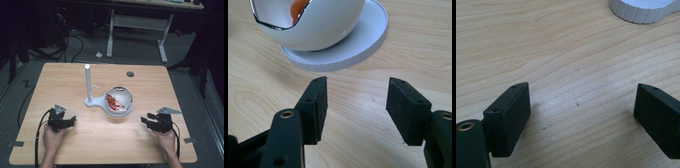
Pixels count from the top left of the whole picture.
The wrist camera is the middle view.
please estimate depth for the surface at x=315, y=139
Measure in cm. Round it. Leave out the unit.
8
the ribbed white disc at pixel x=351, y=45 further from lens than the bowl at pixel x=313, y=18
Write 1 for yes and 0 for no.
1
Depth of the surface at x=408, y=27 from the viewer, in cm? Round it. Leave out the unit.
21
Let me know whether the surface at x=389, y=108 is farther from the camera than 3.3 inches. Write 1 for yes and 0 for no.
1
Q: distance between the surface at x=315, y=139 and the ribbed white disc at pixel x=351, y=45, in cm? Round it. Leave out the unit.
14
